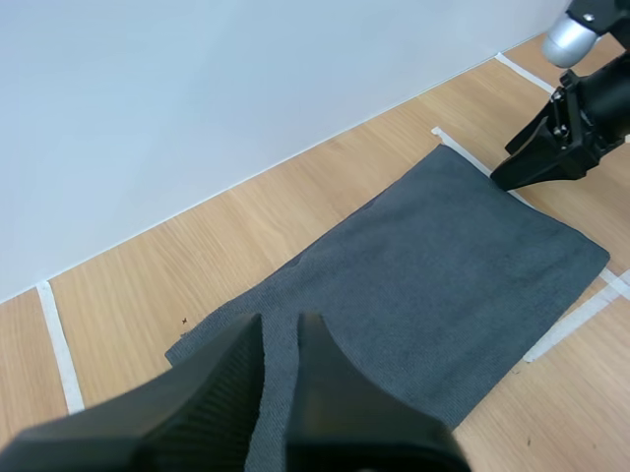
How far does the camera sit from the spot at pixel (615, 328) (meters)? 0.317 meters
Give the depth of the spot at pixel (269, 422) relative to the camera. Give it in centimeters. 29.0 centimeters
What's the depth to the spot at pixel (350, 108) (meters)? 0.440 meters
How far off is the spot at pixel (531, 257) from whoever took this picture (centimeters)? 35.3 centimeters
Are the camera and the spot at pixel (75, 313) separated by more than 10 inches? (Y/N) Y
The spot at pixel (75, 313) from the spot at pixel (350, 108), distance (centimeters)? 35.3 centimeters
